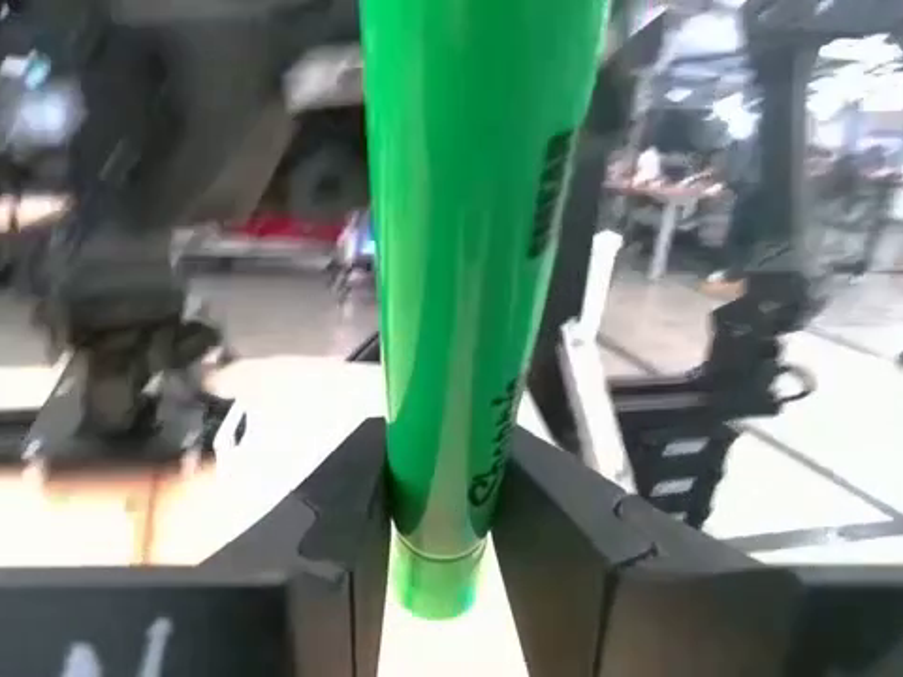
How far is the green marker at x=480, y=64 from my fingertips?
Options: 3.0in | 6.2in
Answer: 3.0in
